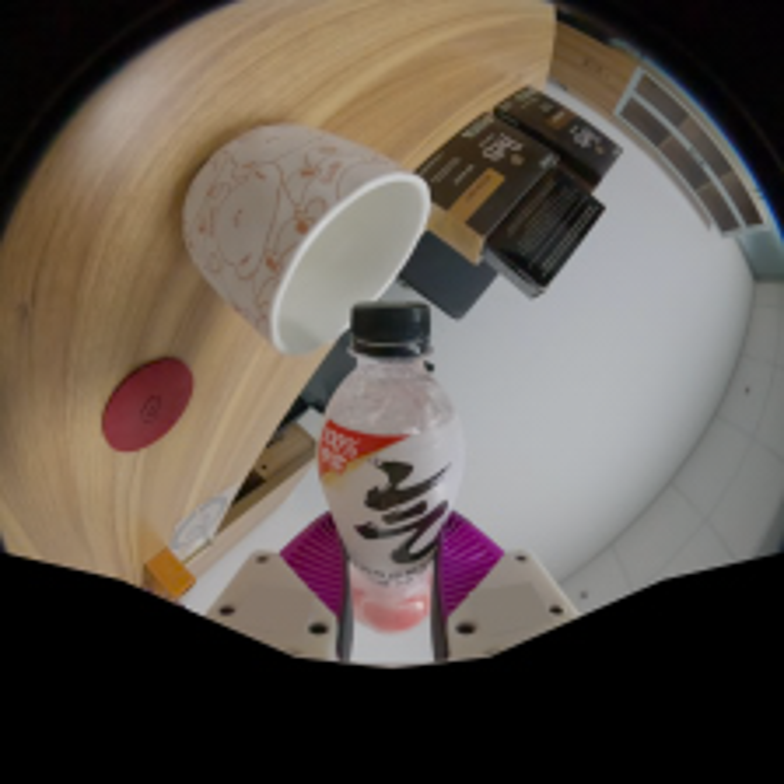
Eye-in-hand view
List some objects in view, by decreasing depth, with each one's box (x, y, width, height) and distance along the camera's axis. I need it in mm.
- black box: [416, 116, 144, 146]; 227 mm
- black box: [483, 172, 123, 126]; 227 mm
- red round coaster: [102, 357, 90, 95]; 166 mm
- white patterned cup: [182, 126, 248, 228]; 72 mm

